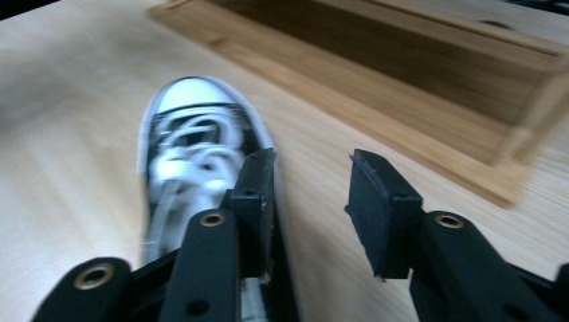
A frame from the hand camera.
depth check: the spot at pixel (329, 58) vs the spot at pixel (285, 165), which is farther It's the spot at pixel (329, 58).
Which has the lower depth value, the spot at pixel (554, 247) or the spot at pixel (405, 42)? The spot at pixel (554, 247) is in front.
What depth does the camera see the spot at pixel (321, 120) at? Give it in mm. A rough figure will do. Estimated at 256 mm.
depth check: the spot at pixel (53, 262) vs the spot at pixel (360, 175), which is farther The spot at pixel (53, 262) is more distant.
Estimate the distance that separates the spot at pixel (329, 58) and the spot at pixel (321, 120). Give it in mm. A rough figure will do. I get 91 mm.
